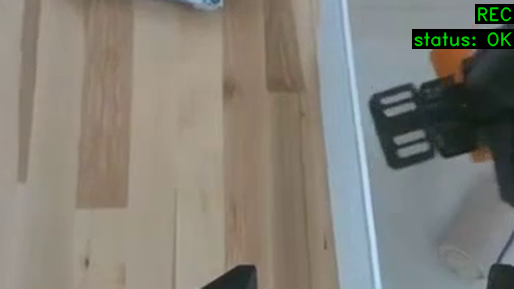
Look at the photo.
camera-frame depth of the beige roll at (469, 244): 0.46 metres
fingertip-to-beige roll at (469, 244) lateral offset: 0.12 metres to the right
